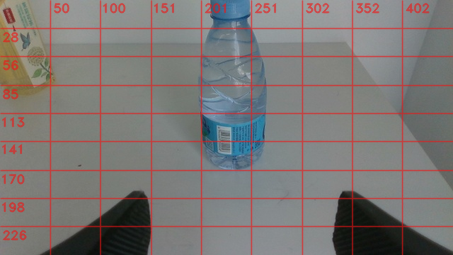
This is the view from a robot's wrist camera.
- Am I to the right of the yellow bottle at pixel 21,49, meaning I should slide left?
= yes
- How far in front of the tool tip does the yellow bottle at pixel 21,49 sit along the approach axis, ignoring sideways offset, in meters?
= 0.339
